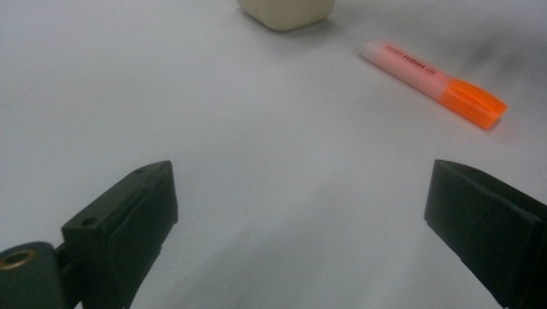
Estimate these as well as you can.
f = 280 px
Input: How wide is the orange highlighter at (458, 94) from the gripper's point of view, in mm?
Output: 20mm
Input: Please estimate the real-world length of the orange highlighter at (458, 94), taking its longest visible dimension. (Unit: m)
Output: 0.115m
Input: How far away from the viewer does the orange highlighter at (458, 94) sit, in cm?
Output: 20.3cm
